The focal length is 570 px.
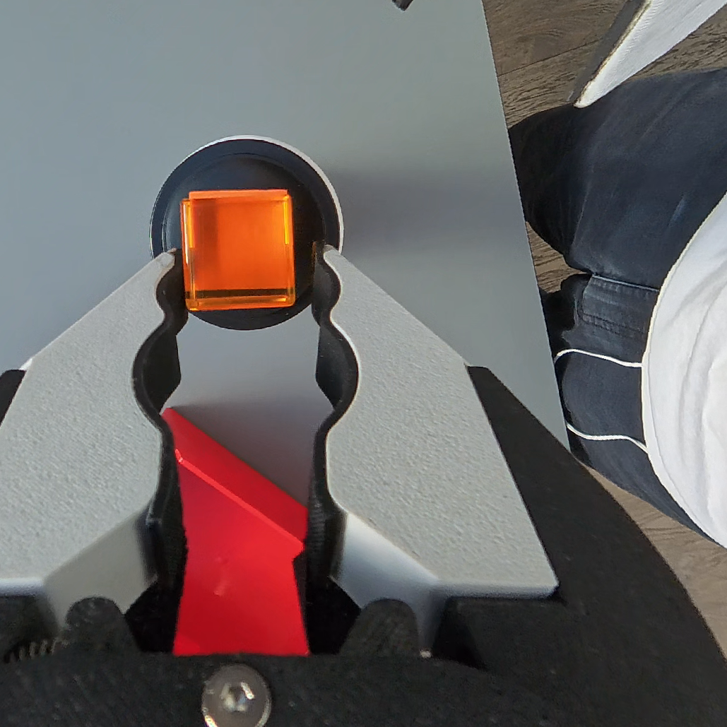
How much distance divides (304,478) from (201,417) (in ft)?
0.37

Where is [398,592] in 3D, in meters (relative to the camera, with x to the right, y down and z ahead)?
(0.003, 0.026, 0.070)

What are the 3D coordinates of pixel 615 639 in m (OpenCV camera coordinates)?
(0.024, 0.027, 0.067)

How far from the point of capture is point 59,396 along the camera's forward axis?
8.2 centimetres

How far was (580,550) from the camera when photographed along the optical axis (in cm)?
7.5

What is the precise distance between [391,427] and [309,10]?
0.47 meters

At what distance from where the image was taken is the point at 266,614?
1.913ft

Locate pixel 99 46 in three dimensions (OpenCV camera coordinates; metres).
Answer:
(-0.220, -0.264, 0.416)

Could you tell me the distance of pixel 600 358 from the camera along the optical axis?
1.775 ft

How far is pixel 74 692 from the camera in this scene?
0.05 metres

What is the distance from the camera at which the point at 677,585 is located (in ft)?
0.24

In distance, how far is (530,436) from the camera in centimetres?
8.9

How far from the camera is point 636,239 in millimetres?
496

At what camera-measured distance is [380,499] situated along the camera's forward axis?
0.08 metres
